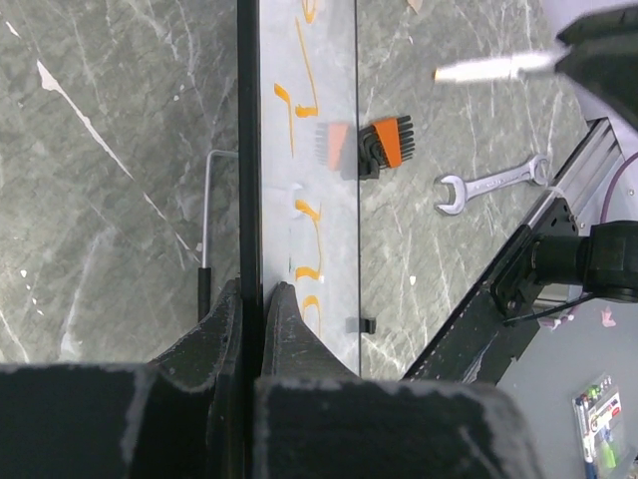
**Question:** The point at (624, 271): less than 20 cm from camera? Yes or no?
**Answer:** No.

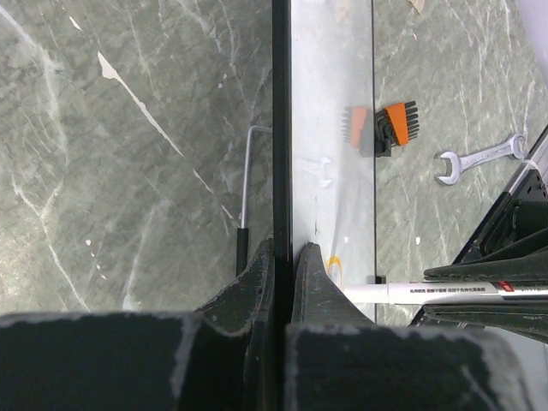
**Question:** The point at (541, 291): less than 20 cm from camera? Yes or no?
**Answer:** Yes.

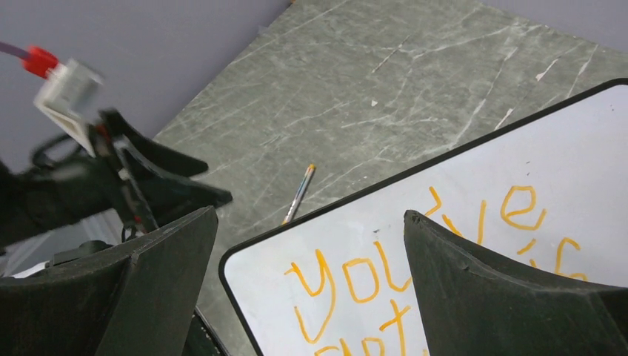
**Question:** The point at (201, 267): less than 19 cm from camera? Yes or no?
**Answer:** Yes.

